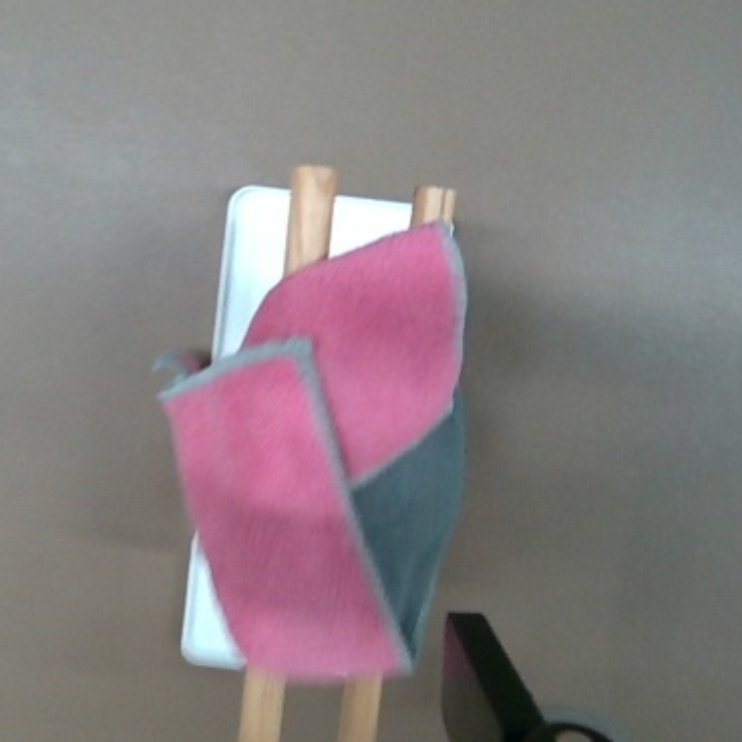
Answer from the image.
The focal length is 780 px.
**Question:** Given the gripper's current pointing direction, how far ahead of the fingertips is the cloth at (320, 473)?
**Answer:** 84mm

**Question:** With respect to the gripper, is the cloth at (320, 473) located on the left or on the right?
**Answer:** right

